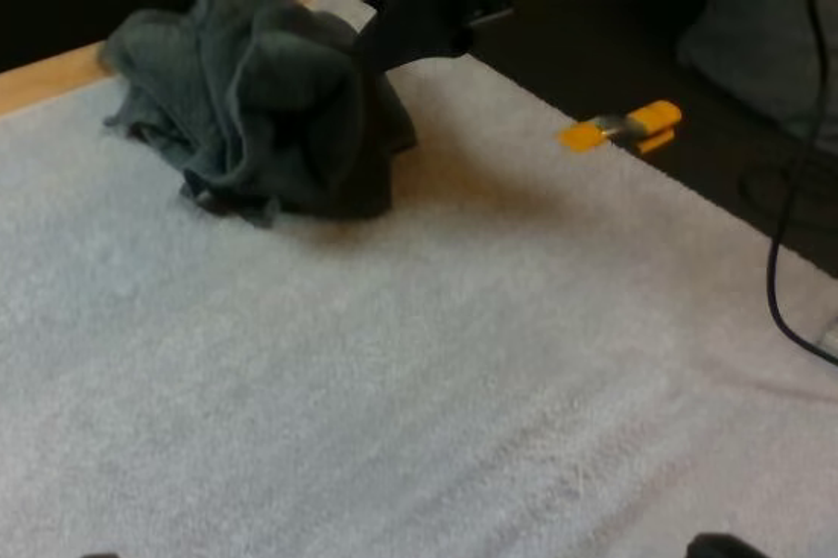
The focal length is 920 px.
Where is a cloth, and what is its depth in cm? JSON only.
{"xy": [254, 98], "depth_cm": 60.8}
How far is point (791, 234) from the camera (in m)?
0.702
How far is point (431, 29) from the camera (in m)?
0.519
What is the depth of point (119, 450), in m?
0.503
